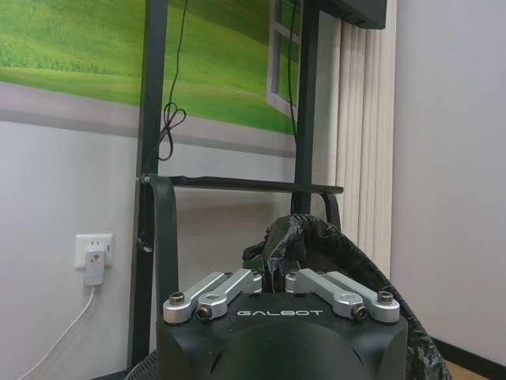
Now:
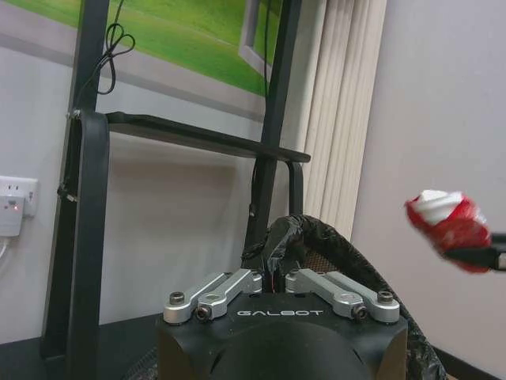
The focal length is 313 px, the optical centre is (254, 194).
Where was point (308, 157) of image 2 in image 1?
[340, 188]
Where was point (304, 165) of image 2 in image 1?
[337, 194]
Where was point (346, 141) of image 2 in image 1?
[374, 165]
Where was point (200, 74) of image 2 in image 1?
[235, 125]
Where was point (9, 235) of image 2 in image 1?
[95, 284]
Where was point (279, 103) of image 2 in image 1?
[308, 141]
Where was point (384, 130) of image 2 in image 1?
[410, 150]
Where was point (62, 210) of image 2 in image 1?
[138, 260]
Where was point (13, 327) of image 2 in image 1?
[100, 363]
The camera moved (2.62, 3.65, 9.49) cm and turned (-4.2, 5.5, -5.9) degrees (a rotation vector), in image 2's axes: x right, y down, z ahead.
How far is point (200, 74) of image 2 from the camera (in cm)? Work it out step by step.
Match in image 1: (235, 125)
Lens distortion: small
Corrected for the turn = (235, 125) rotated by (4.2, -5.5, 5.9) degrees = (213, 97)
Disparity in y = 97 - 74 = 23 px
Pixels from centre = 97 - 194 = -97 px
Depth = (focal length · move down - pixels from centre · move ahead) / disparity = (313 · 3.65 - (-97) · 9.49) / 23 = (1142.45 - (-920.53)) / 23 = 2062.98 / 23 = 89.7 cm
